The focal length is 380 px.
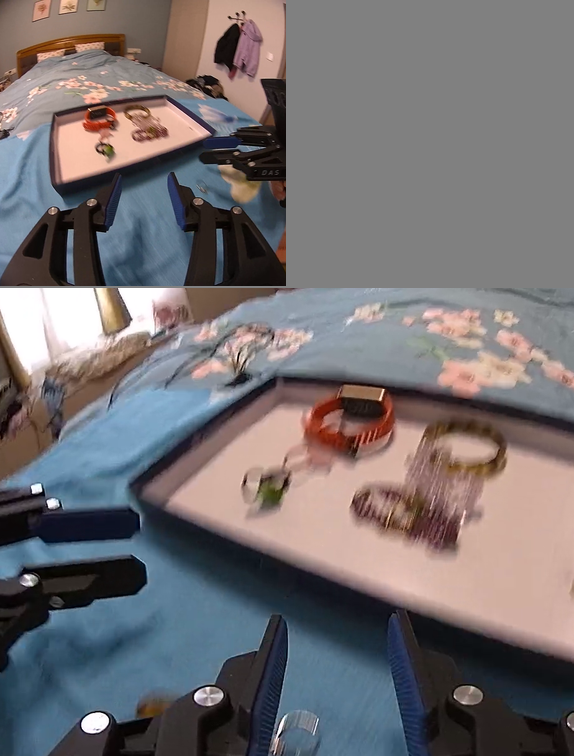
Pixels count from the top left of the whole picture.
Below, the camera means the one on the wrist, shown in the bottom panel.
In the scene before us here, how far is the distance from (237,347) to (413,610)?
3.062 ft

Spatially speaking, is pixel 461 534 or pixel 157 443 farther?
pixel 157 443

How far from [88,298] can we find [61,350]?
0.382 metres

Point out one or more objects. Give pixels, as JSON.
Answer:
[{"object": "small ring", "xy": [295, 736]}]

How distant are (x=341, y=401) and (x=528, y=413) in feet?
0.488

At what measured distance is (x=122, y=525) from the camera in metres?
0.184

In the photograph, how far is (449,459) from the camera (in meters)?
0.231

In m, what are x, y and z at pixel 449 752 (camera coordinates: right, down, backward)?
(0.031, 0.046, -0.061)

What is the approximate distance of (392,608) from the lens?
14.8 cm

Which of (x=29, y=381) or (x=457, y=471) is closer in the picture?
(x=457, y=471)

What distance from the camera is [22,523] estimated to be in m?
0.166

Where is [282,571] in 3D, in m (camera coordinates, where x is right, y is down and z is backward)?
(-0.002, 0.024, -0.186)

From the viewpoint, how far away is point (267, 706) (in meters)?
0.085

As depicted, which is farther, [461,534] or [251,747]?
[461,534]

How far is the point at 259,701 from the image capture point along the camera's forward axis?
0.082 meters

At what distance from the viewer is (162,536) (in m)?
0.257

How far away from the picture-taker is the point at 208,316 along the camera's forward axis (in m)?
2.312

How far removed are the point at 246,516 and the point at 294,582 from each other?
0.256ft
